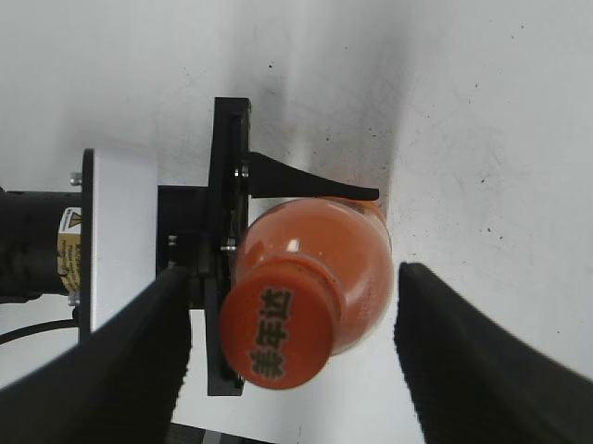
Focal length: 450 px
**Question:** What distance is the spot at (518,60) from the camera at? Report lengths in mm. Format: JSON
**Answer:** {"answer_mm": 314}

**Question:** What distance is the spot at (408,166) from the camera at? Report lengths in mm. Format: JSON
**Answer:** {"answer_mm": 333}

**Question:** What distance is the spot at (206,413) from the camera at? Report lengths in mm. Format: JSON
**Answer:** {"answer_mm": 380}

